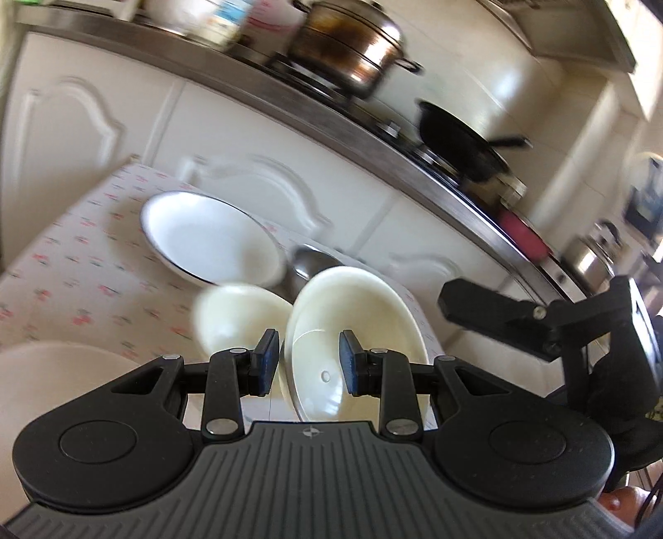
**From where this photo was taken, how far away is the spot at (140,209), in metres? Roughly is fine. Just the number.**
0.32

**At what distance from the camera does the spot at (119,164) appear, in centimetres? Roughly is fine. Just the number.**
41

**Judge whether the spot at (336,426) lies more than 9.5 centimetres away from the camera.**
no

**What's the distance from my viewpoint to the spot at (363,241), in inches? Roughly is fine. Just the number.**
21

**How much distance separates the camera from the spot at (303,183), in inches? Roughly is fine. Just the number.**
19

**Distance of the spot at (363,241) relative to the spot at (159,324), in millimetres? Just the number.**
390

